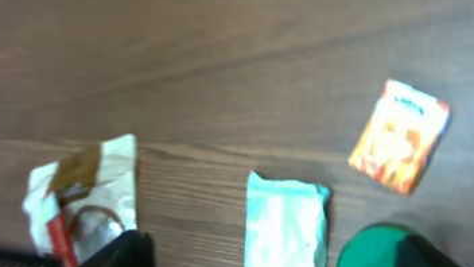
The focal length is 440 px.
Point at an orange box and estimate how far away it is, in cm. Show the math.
Pixel: (407, 123)
Edge pixels: (378, 181), (422, 91)
Span in the image = sqrt((422 - 378)**2 + (181 - 91)**2) = 100 px
Physical span ~ 7.6 cm
Distance from the camera = focal length * physical span / span in the image = 440 * 7.6 / 100 = 33.4 cm
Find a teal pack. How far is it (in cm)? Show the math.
Pixel: (287, 221)
Edge pixels: (245, 253), (325, 257)
Span in the image = sqrt((325 - 245)**2 + (257 - 253)**2) = 80 px
Physical span ~ 7.0 cm
Distance from the camera = focal length * physical span / span in the image = 440 * 7.0 / 80 = 38.5 cm
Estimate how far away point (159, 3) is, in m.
0.484
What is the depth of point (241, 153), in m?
0.413
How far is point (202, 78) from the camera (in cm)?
44.4
